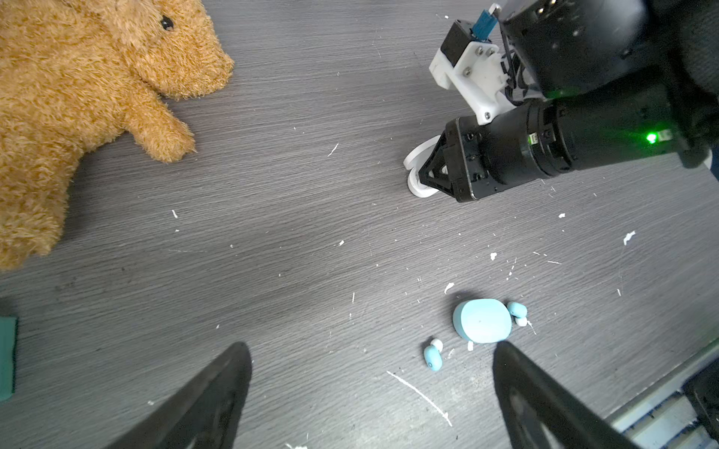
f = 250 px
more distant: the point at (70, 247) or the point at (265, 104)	The point at (265, 104)
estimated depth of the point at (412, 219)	12.5in
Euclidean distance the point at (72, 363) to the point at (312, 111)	13.0in
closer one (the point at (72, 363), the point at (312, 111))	The point at (72, 363)
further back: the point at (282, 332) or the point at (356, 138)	The point at (356, 138)
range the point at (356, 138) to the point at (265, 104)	5.0in
